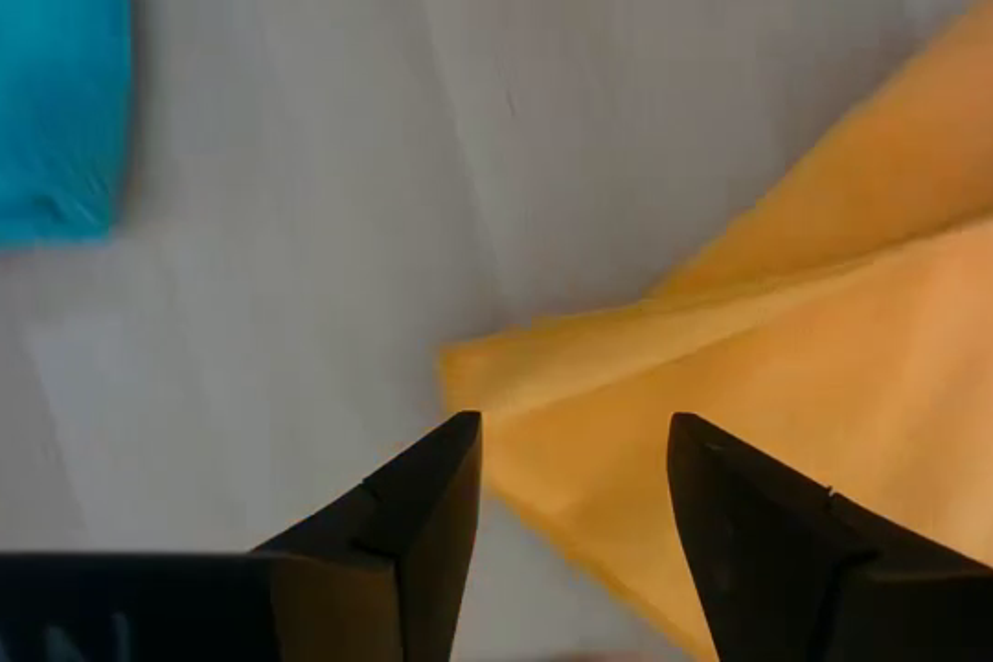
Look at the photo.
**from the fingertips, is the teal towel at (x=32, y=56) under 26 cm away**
Yes.

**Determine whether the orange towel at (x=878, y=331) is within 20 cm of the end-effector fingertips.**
Yes.

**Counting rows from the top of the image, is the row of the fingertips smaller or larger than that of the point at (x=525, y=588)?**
Smaller.

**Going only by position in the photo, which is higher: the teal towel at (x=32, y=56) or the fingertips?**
The teal towel at (x=32, y=56).

